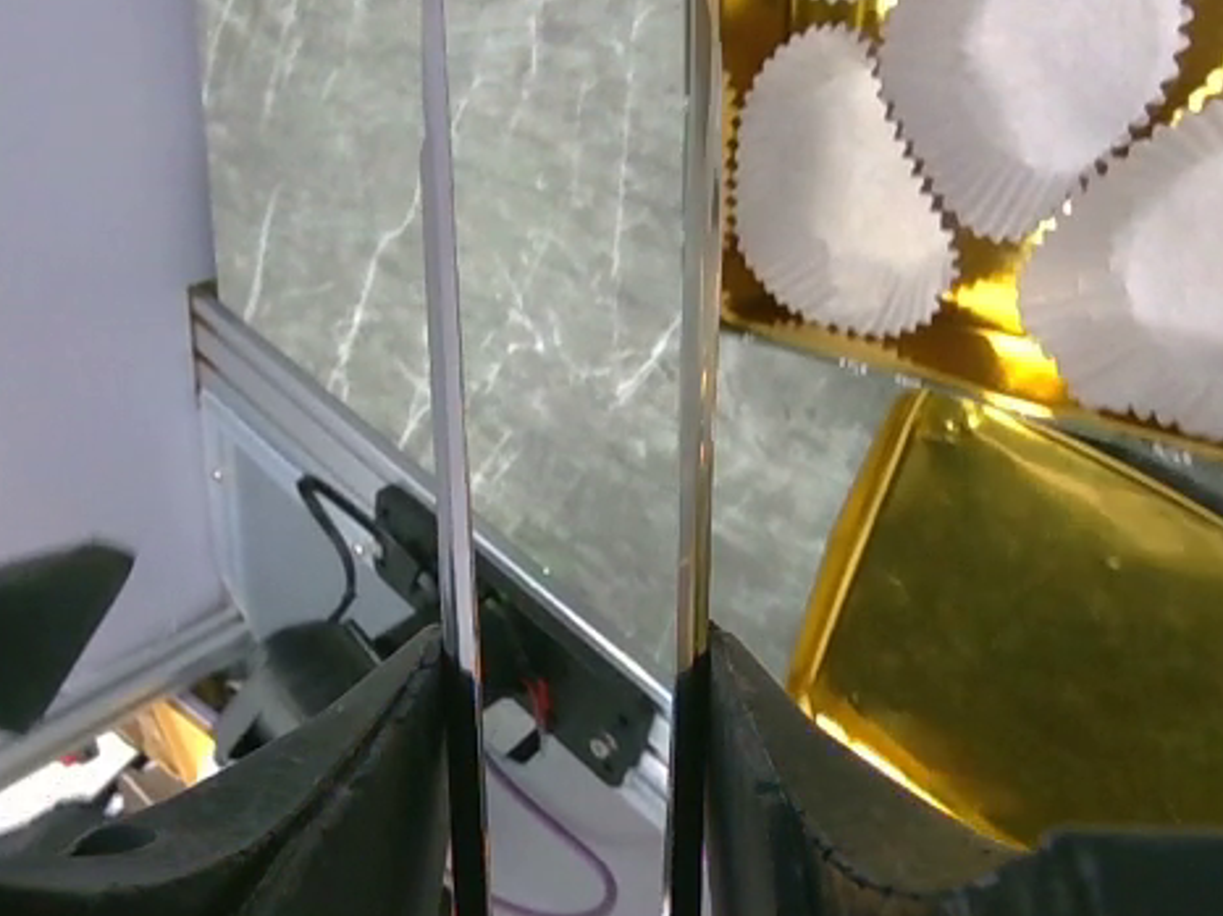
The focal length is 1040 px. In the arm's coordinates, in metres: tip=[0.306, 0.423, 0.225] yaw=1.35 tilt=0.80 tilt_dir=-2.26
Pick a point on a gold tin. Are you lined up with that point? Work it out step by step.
Gold tin: at (1043, 636)
Where the gripper would land, going straight down: (1067, 330)
Gap right in the picture ≈ 0.005 m (measured parallel to the ground, though from here the point appears left of the landing spot)
Gap up in the picture ≈ -0.112 m
Picture right, in the arm's axes = (cos(yaw), sin(yaw)) = (cos(1.35), sin(1.35)) = (0.219, 0.976)
Picture up, in the arm's axes = (-sin(yaw), cos(yaw)) = (-0.976, 0.219)
Move = gap right · picture right + gap up · picture up = 0.005 · (0.219, 0.976) + (-0.112) · (-0.976, 0.219) = (0.110, -0.020) m
New position = tip + move = (0.306, 0.423) + (0.110, -0.020) = (0.416, 0.403) m
Distance to move = √(0.110² + (-0.020)²) = 0.112 m
Lined up (within 0.02 m)? 0.112 ≥ 0.02, so no
